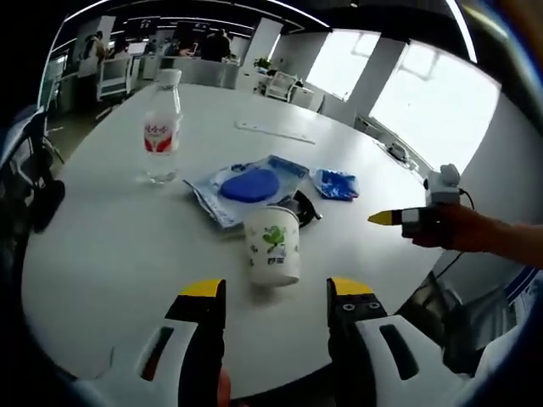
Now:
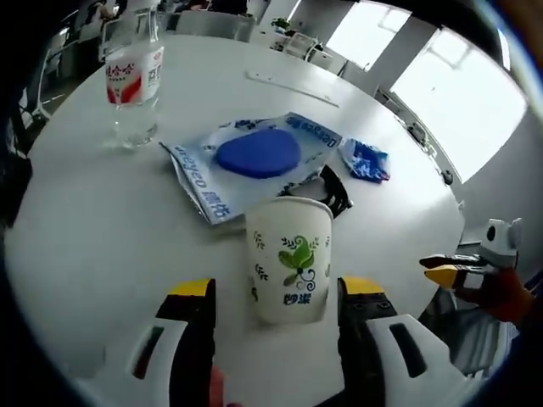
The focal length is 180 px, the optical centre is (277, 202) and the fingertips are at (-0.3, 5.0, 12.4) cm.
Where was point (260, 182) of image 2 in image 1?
[250, 205]
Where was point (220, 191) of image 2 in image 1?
[225, 211]
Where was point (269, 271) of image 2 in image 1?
[258, 246]
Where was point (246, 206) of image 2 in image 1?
[243, 216]
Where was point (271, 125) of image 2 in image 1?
[257, 166]
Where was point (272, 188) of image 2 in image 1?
[259, 207]
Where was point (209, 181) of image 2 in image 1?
[218, 205]
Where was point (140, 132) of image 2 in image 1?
[167, 172]
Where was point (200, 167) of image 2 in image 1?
[211, 197]
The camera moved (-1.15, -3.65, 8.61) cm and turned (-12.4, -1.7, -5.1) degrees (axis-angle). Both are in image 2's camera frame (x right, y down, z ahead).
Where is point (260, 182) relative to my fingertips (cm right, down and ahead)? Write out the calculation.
In image 1: (250, 205)
Lens distortion: small
With the camera's turn undone = (250, 205) rotated by (12.4, 1.7, 5.1) degrees = (257, 163)
Parallax in y = 163 − 182 = -19 px
Pixels from centre = 163 − 202 = -39 px
Depth = (focal length × move down − pixels from centre × move ahead) / parallax = (180 × (-3.65) − (-39) × 8.61) / (-19) = (-657 − (-335.79)) / (-19) = -321.21 / (-19) = 16.9 cm
Right of the camera = (x − centre x) × depth / focal length = (260 − 277) × 16.9 / 180 = -1.6 cm
Down from the camera = (y − centre y) × depth / focal length = (182 − 202) × 16.9 / 180 = -1.9 cm
From the fingertips = (right, down, depth) − fingertips = (-1.6, -1.9, 16.9) − (-0.3, 5.0, 12.4) = (-1.3, -6.9, 4.5) cm
Between the fingers? no
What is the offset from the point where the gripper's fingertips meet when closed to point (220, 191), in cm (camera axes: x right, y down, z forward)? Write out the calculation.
In image 1: (225, 211)
Lens distortion: small
With the camera's turn undone = (225, 211) rotated by (12.4, 1.7, 5.1) degrees = (231, 167)
Parallax in y = 167 − 191 = -24 px
Pixels from centre = 167 − 202 = -35 px
Depth = (focal length × move down − pixels from centre × move ahead) / parallax = (180 × (-3.65) − (-35) × 8.61) / (-24) = (-657 − (-301.35)) / (-24) = -355.65 / (-24) = 14.8 cm
Right of the camera ≈ -4.9 cm
Down from the camera ≈ -1.0 cm
From the fingertips = (right, down, depth) − fingertips = (-4.9, -1.0, 14.8) − (-0.3, 5.0, 12.4) = (-4.6, -6.0, 2.4) cm
Between the fingers? no
